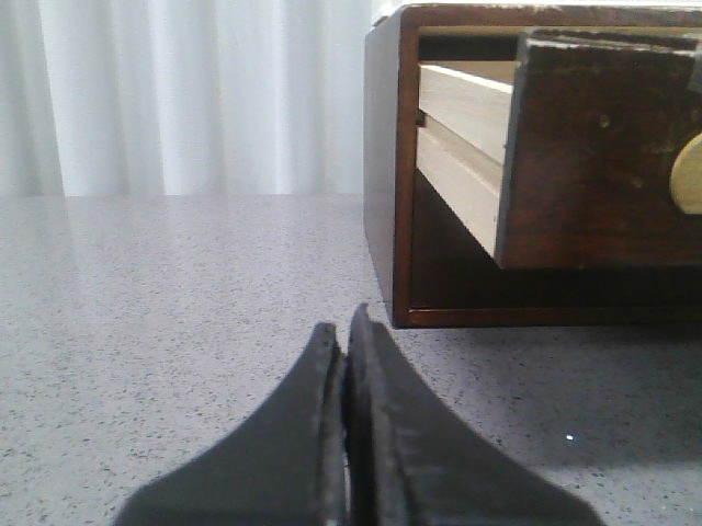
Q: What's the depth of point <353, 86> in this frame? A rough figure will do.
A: 0.75 metres.
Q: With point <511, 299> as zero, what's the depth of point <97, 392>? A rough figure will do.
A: -0.07 metres.
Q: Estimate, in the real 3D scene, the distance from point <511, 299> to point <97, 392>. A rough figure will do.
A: 0.27 metres.
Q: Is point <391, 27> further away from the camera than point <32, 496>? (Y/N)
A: Y.
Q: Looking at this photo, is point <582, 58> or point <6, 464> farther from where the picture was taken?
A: Point <6, 464>.
